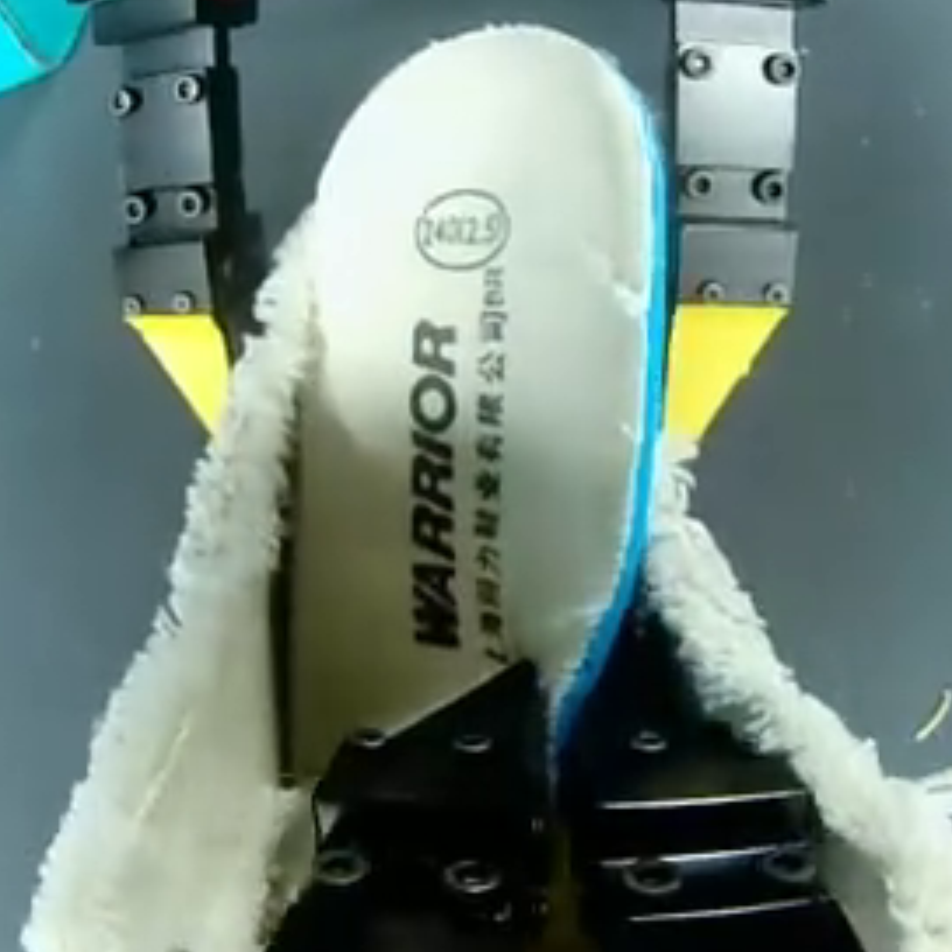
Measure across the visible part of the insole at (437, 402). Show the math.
Real size ≈ 5.3 cm
Opposite edges: (303, 396), (659, 413)
Size in the image = √((659 − 303)² + (413 − 396)²) = 356 px
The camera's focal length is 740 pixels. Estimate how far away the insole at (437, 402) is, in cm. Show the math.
Distance = focal length × real size / size in the image = 740 × 5.3 / 356 = 11.0 cm
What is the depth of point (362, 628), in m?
0.105
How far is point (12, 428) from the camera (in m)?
0.157
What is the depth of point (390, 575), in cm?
10.6
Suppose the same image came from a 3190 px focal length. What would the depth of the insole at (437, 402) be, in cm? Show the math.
Distance = focal length × real size / size in the image = 3190 × 5.3 / 356 = 47.5 cm
